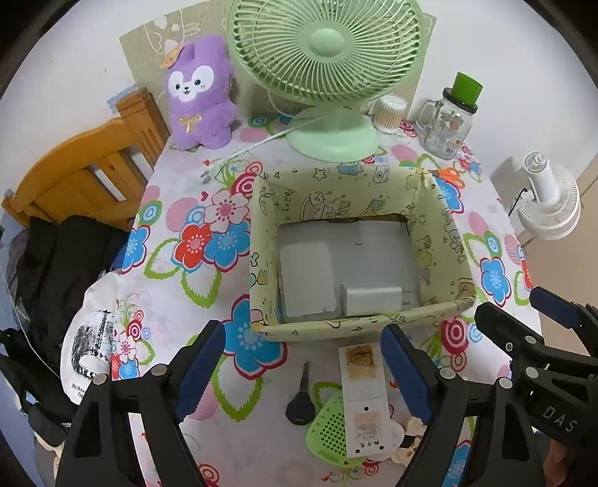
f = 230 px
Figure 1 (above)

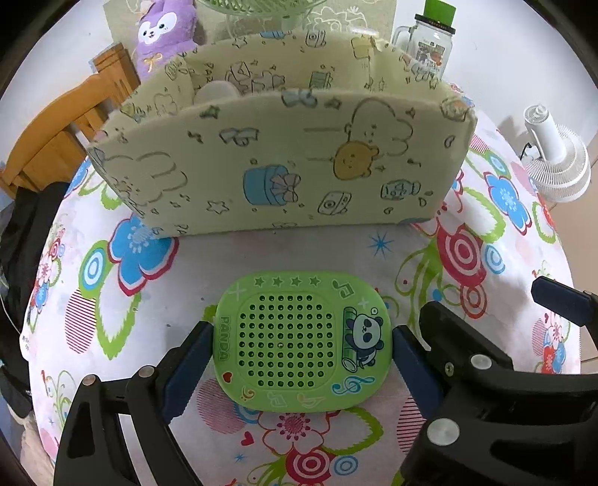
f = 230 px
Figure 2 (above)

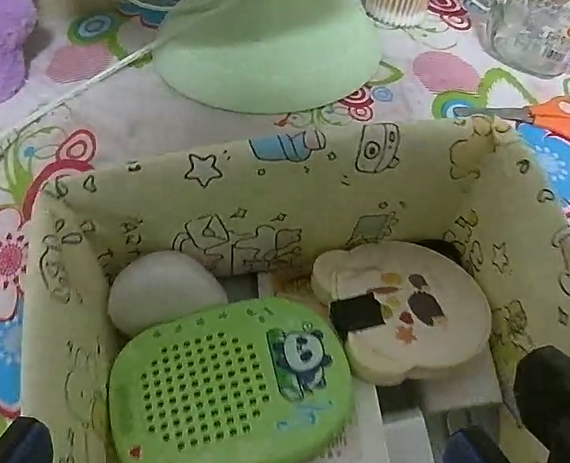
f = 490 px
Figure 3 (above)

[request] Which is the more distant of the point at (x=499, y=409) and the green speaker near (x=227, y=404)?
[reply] The point at (x=499, y=409) is more distant.
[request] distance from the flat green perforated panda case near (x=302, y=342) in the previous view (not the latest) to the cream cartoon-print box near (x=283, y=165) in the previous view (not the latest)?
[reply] The distance is about 8.3 centimetres.
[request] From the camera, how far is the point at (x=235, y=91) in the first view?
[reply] 35.6 centimetres from the camera.
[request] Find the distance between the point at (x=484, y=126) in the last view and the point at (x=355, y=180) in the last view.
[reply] Looks like 5.9 centimetres.
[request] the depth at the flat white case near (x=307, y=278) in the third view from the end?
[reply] Close to 23.4 centimetres.
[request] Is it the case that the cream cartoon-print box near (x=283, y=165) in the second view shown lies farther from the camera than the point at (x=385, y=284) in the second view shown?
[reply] no
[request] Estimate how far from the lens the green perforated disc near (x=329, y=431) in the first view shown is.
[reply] The green perforated disc near (x=329, y=431) in the first view shown sits about 18.9 centimetres away.
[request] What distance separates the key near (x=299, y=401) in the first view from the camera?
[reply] 21.5 centimetres from the camera.
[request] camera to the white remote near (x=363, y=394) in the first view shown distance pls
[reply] Looks like 19.2 centimetres.
